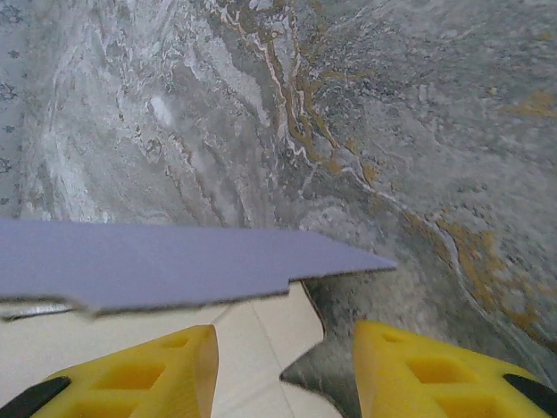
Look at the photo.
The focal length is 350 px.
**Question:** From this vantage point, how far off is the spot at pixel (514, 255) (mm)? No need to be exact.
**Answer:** 88 millimetres

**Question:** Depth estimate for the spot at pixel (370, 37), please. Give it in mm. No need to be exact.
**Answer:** 118 millimetres

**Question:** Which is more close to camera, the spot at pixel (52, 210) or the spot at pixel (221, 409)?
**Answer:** The spot at pixel (221, 409)

